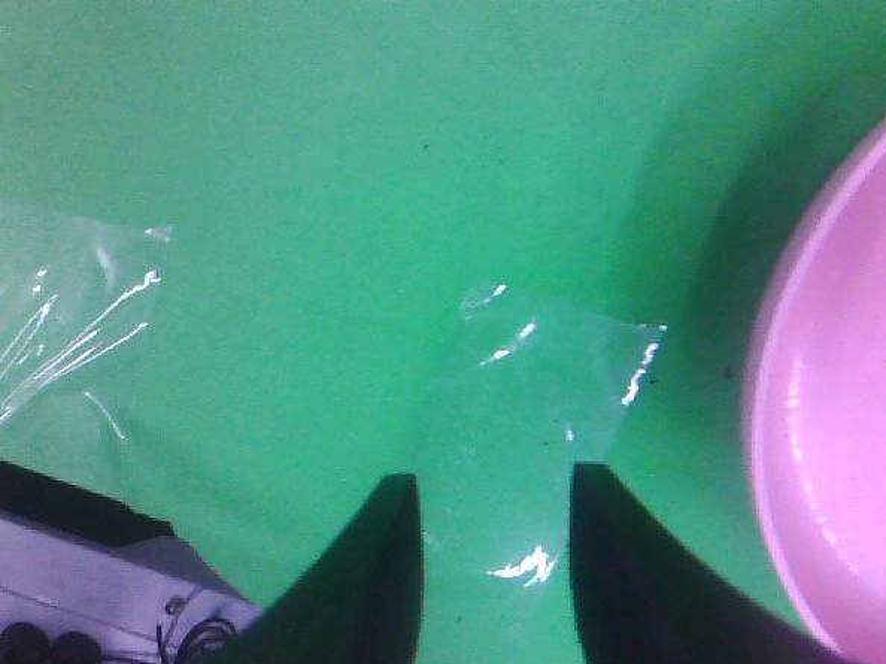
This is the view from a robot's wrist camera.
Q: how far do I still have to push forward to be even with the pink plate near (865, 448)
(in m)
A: 0.100 m
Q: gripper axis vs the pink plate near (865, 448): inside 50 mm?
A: no
